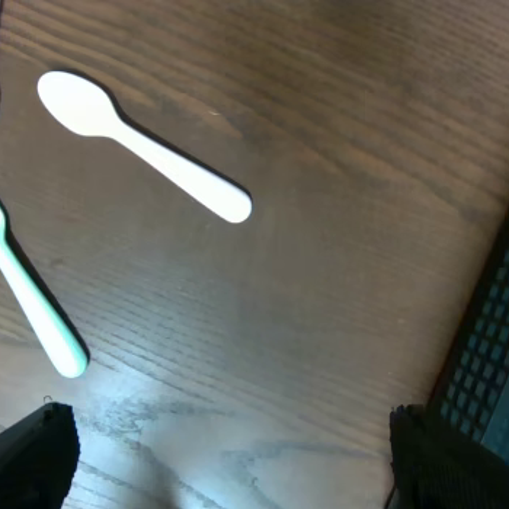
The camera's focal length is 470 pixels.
Should the camera pan left to bring the white spoon at (74, 99) to the centre of the shot?
Yes.
Annotating this image, I draw a line starting at the white spoon at (74, 99) and ending at the gripper. Does it head right or left?
Right.
